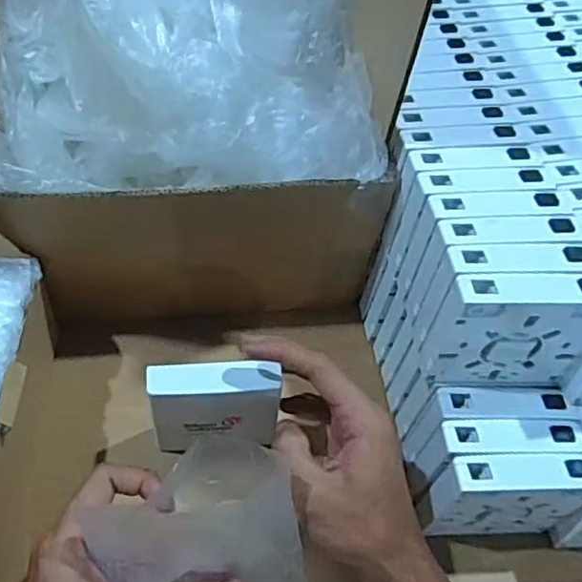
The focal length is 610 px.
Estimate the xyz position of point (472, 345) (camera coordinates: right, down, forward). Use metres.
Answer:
(0.104, 0.030, 0.385)

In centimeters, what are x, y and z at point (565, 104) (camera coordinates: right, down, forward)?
(19.4, -13.7, 46.7)

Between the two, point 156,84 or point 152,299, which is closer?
point 156,84

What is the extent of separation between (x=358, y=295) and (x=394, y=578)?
0.758ft

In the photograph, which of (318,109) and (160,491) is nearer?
(160,491)

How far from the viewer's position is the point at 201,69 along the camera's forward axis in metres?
0.438

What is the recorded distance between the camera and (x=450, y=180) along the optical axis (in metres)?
0.407

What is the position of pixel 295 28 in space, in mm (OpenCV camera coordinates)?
(1, -210, 477)

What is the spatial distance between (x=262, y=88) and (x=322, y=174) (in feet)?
0.282

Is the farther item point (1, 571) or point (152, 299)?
point (152, 299)

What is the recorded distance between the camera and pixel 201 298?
1.633ft

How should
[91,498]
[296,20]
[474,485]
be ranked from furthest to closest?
[296,20] → [474,485] → [91,498]

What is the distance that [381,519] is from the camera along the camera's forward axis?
1.133 ft

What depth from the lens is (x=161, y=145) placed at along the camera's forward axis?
0.439 metres

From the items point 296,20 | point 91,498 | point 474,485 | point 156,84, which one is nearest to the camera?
point 91,498

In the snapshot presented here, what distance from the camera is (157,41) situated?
42.7 cm

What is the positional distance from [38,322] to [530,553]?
0.374 metres

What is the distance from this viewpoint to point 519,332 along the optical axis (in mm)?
375

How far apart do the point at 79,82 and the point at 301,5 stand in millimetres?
184

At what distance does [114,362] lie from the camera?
48.2 centimetres

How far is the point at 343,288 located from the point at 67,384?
0.233 metres

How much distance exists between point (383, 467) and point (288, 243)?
18.4 cm

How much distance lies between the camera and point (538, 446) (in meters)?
0.399
